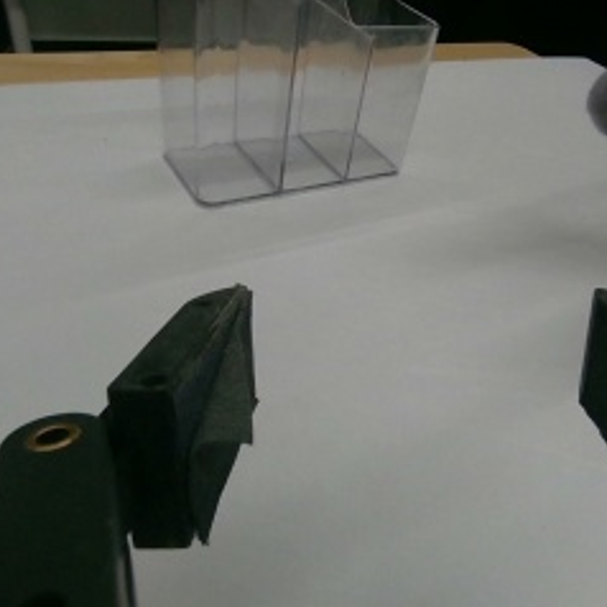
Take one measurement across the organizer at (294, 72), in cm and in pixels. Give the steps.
True size ≈ 13.3 cm
Edge pixels: (161, 99), (419, 99)
Apparent size = 419 - 161 = 258 px
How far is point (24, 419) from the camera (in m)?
0.17
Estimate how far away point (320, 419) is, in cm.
19.3
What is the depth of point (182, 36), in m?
0.23
